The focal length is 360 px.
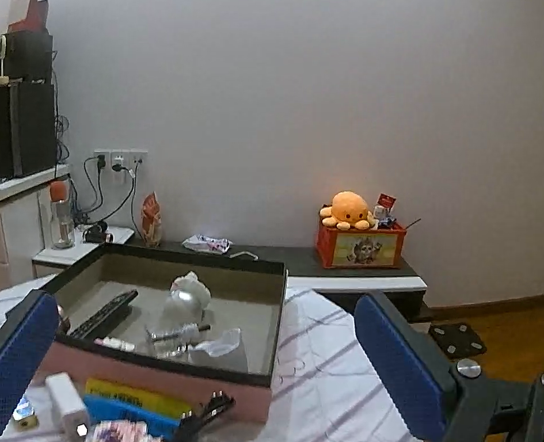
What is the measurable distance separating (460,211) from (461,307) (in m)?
0.52

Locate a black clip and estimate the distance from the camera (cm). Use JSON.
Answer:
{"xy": [194, 427], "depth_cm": 24.1}

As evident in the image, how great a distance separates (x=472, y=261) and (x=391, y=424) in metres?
1.60

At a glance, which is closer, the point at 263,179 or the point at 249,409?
the point at 249,409

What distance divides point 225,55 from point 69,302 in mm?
1151

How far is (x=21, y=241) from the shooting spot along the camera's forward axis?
101.7 centimetres

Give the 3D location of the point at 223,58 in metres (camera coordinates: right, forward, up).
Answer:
(-0.173, 1.270, 0.630)

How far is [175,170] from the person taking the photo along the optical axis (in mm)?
1392

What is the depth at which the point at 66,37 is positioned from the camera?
1186mm

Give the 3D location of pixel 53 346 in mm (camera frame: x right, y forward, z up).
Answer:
(-200, 277, -126)

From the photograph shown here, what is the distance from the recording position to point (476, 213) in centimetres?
151.8

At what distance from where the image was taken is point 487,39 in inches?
50.44

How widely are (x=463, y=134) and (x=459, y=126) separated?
0.04 metres

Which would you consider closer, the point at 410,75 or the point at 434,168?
the point at 410,75

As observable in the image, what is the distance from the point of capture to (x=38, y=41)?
1019mm

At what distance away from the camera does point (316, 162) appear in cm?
141.2

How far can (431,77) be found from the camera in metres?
1.33

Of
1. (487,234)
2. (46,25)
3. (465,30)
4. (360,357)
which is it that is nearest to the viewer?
(360,357)
